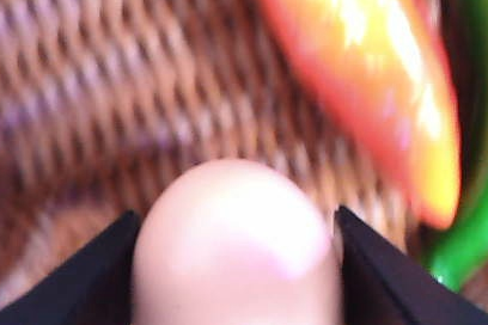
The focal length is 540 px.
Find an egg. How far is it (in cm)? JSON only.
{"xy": [236, 277], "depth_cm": 9.0}
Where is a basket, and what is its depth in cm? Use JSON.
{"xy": [60, 44], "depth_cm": 12.7}
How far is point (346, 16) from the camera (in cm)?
11.0
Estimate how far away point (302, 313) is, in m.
0.09
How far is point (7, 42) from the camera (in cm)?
12.6
